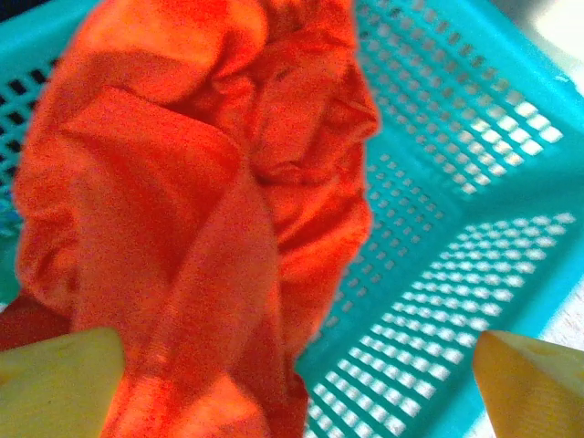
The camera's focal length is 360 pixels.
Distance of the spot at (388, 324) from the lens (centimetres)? I'd say 22.7 cm.
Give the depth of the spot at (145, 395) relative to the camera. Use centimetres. 13.6 cm or so.
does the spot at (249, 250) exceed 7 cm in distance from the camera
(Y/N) Y
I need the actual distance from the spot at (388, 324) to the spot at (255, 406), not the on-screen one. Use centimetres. Estimated: 11.4 cm.
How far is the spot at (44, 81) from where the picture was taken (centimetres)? Somewhere near 16.7 cm.
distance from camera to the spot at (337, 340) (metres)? Maybe 0.241 m.
